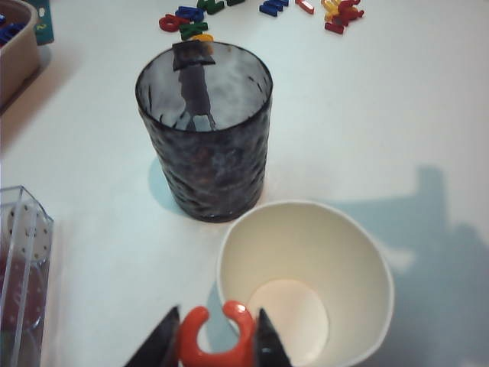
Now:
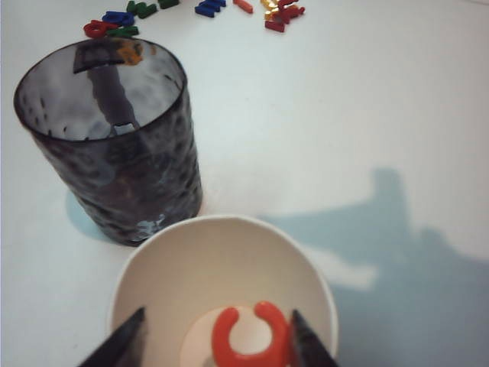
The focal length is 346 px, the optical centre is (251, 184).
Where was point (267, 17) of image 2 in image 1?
[328, 19]
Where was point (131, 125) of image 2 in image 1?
[206, 116]
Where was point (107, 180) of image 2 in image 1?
[202, 165]
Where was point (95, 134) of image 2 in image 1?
[180, 122]
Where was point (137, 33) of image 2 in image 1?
[206, 28]
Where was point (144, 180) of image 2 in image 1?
[229, 167]
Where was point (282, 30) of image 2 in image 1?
[341, 32]
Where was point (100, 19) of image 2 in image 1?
[173, 13]
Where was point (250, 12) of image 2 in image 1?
[311, 13]
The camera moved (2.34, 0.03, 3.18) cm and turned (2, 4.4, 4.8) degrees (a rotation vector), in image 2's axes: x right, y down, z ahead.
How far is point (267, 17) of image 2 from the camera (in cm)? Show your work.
In image 1: (328, 19)
Lens distortion: small
Without the rotation = (328, 19) rotated by (-2, -4.4, -4.8) degrees = (286, 31)
Parallax in x = 286 - 267 = 19 px
Pixels from centre = 286 - 251 = 35 px
Depth = (focal length · move right - pixels from centre · move ahead) / parallax = (346 · 2.34 - 35 · 3.18) / 19 = (809.64 - 111.3) / 19 = 698.34 / 19 = 36.8 cm
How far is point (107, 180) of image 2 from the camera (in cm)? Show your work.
In image 1: (202, 165)
Lens distortion: small
Without the rotation = (202, 165) rotated by (-2, -4.4, -4.8) degrees = (174, 182)
Parallax in x = 174 - 107 = 67 px
Pixels from centre = 174 - 251 = -77 px
Depth = (focal length · move right - pixels from centre · move ahead) / parallax = (346 · 2.34 - (-77) · 3.18) / 67 = (809.64 - (-244.86)) / 67 = 1054.5 / 67 = 15.7 cm
